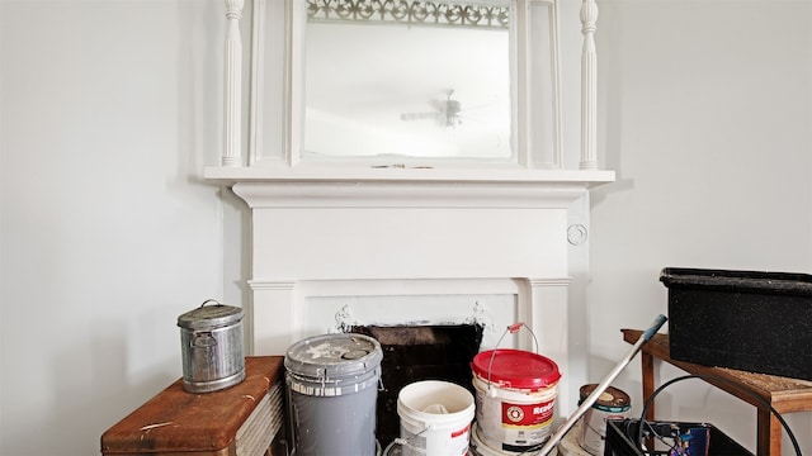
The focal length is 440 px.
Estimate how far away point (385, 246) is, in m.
1.723
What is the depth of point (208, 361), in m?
1.345
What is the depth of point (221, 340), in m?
1.363
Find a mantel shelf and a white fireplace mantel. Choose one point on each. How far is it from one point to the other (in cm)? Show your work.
Mantel shelf: pixel (409, 177), depth ≈ 158.1 cm
White fireplace mantel: pixel (411, 243), depth ≈ 173.1 cm
Offset across the image ≈ 24.3 cm
Depth offset = 173.1 − 158.1 = 15.0 cm
Distance = √(offset across the image² + depth offset²) = √(24.3² + 15.0²) = 28.6 cm
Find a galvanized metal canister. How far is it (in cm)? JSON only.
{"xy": [212, 347], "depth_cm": 135.1}
